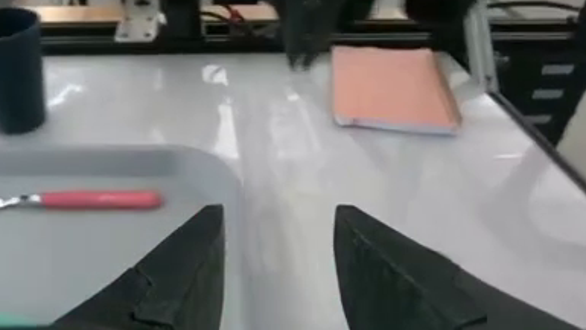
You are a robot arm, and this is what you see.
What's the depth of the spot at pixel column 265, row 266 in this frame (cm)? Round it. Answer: 38
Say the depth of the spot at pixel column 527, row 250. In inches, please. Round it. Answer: 17
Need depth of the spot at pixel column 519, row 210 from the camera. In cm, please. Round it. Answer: 46
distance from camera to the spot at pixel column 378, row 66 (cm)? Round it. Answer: 65
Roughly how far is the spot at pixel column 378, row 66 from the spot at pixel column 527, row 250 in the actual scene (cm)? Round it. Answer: 31
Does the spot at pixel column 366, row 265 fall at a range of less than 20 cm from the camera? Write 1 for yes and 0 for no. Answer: 1
